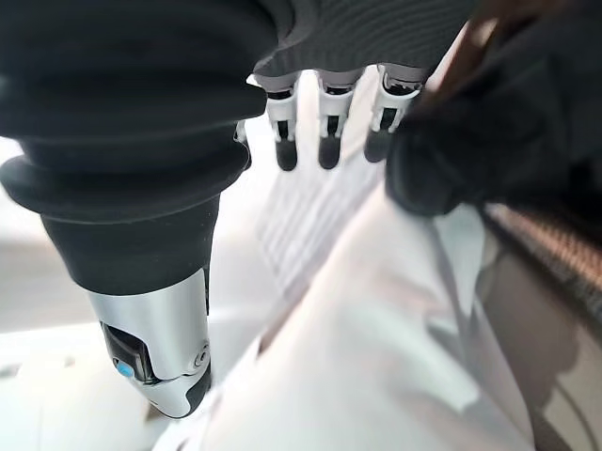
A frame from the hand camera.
[request] How much more distant than the spot at pixel 261,99 is the spot at pixel 393,261? Answer in a sentence.
[reply] Measured from the camera, the spot at pixel 393,261 sits behind the spot at pixel 261,99 by 236 millimeters.
[request] Distance of the spot at pixel 443,392 from the lens? Answer in a sentence.
[reply] The spot at pixel 443,392 lies at roughly 246 millimeters from the camera.
[request] From where the camera stands, is the spot at pixel 203,118 or the spot at pixel 403,26 closer? Answer in a sentence.
[reply] Comparing the spot at pixel 203,118 and the spot at pixel 403,26, the smaller distance from the camera belongs to the spot at pixel 203,118.
[request] Which is nearest the camera out of the spot at pixel 195,96 and the spot at pixel 420,418? Answer in a sentence.
[reply] When the spot at pixel 195,96 and the spot at pixel 420,418 are compared by distance to the camera, the closer is the spot at pixel 195,96.
[request] Let me check the distance from the spot at pixel 403,26 to the spot at pixel 420,418. Answer in a sentence.
[reply] A straight line from the spot at pixel 403,26 to the spot at pixel 420,418 would be 266 millimeters long.
[request] Tell me how far it is between the spot at pixel 443,392 and the spot at pixel 195,96. Answer in a sentence.
[reply] As the crow flies, the spot at pixel 443,392 to the spot at pixel 195,96 is 282 millimeters.
[request] What's the distance between the spot at pixel 261,99 and the spot at pixel 203,118? Answer in a sentence.
[reply] The straight-line distance between the spot at pixel 261,99 and the spot at pixel 203,118 is 18 millimeters.
